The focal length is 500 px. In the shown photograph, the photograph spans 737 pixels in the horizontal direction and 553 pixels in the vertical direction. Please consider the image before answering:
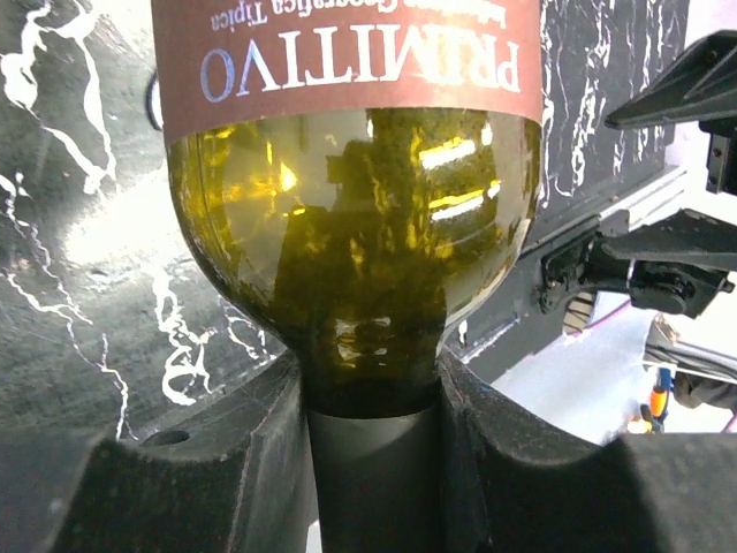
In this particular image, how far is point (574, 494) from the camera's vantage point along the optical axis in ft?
0.125

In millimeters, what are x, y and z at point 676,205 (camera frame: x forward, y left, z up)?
(755, -477, 110)

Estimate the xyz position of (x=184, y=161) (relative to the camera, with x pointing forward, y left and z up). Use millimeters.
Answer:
(81, 30, 18)

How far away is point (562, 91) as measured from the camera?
1.579 ft

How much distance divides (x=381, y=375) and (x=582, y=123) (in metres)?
0.515

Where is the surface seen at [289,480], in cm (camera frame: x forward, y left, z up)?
(8.4, 1.3, -3.5)

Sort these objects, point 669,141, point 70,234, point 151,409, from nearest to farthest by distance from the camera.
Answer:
point 70,234 → point 151,409 → point 669,141

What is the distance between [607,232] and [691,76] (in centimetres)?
36.8

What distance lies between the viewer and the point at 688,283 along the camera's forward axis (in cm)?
47.6

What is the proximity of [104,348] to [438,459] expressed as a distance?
0.224 metres

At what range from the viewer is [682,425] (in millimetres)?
1418

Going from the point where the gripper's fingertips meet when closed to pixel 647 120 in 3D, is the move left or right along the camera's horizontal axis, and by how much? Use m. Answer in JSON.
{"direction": "right", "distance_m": 0.151}

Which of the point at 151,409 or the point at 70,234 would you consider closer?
the point at 70,234

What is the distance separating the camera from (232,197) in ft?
0.249

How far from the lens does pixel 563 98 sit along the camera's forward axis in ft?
1.596

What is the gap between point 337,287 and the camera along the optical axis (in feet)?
0.259

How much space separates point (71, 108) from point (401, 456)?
0.723ft

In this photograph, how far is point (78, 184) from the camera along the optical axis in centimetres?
23.4

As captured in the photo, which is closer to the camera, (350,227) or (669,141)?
(350,227)

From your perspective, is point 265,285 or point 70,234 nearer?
point 265,285

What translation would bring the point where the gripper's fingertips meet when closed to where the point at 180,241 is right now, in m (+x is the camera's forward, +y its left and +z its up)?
(0.123, 0.103, 0.038)

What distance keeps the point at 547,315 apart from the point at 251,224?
21.35 inches

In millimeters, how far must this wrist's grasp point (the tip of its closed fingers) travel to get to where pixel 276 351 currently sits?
195

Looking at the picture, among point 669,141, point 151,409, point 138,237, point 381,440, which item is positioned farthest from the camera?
point 669,141

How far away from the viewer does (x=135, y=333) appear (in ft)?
0.879

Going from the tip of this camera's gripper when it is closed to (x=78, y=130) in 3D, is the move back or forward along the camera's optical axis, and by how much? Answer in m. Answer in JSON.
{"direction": "forward", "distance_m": 0.080}

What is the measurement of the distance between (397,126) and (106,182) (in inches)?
8.53
